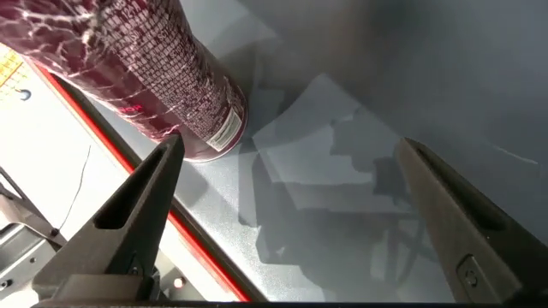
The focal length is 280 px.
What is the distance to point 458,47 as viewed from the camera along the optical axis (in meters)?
0.213

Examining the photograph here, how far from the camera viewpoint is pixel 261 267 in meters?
0.188

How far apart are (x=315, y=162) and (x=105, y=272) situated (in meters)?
0.154

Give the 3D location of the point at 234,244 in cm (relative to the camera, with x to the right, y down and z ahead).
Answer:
(-2.7, 6.3, 19.3)

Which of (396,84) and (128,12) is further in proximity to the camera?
(396,84)

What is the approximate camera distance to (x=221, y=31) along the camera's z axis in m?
0.230

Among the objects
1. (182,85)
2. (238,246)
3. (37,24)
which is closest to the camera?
(37,24)

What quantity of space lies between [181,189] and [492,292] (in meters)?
0.183

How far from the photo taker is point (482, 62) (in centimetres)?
20.9

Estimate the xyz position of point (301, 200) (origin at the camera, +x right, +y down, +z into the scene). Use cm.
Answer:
(2.0, 3.3, 19.4)

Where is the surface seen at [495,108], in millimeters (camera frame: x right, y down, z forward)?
(162, -33, 202)

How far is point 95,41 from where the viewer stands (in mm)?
78

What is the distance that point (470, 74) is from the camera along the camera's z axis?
0.683 feet

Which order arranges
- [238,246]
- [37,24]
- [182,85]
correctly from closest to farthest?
[37,24]
[182,85]
[238,246]

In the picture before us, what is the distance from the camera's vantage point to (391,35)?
0.219 metres

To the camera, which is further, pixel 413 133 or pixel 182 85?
pixel 413 133

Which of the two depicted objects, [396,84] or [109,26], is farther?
[396,84]

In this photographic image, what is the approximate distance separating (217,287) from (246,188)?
2.69 inches

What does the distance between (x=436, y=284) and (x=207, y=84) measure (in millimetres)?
184

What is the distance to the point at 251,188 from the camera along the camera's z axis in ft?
0.655

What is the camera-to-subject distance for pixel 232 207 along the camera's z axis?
199mm

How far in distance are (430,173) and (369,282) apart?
0.112 m

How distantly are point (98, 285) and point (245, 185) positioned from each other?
0.142 metres
